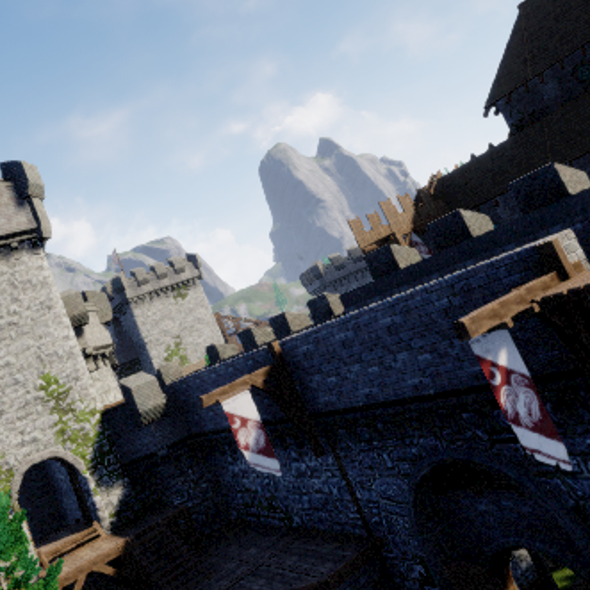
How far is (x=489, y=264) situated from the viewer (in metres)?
13.2

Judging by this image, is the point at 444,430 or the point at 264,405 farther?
the point at 264,405

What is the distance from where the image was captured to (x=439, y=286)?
1432cm

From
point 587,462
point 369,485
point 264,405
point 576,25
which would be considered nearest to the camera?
point 587,462

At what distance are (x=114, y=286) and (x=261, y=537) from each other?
43.4 m

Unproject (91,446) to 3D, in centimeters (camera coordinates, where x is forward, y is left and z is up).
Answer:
(2511, 935, -688)

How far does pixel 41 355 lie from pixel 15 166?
30.5ft

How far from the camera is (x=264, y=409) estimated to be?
21.4m

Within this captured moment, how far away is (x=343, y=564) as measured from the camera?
726 inches

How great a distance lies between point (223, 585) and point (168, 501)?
7033 mm

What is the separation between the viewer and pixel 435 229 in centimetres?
1904

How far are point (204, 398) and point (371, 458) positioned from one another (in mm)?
5572

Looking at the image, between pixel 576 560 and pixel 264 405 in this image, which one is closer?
pixel 576 560

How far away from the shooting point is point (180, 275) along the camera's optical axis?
66.1 metres

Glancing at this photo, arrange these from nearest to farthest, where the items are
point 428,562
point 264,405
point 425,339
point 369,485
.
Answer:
point 425,339 → point 428,562 → point 369,485 → point 264,405

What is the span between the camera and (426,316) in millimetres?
14855

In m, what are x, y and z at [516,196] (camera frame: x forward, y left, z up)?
(16.92, -5.93, 2.76)

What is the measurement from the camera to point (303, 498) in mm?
22111

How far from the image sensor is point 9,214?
25245 millimetres

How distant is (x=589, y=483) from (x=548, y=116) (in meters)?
30.0

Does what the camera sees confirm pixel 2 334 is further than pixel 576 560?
Yes

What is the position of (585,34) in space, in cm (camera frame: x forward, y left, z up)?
(3639, -1677, 1552)

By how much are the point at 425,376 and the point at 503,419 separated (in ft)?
6.48
